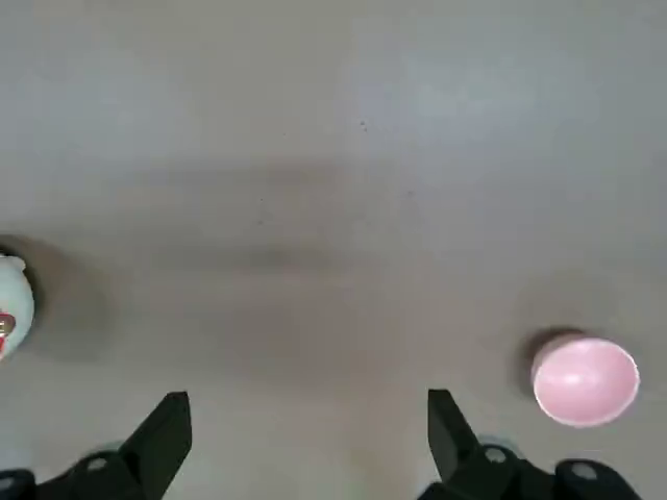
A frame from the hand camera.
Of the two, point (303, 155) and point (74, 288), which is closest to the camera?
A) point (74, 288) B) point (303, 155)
B)

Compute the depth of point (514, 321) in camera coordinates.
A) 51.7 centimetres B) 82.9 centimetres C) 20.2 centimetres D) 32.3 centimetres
A)

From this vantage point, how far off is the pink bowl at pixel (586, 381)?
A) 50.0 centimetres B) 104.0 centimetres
A)

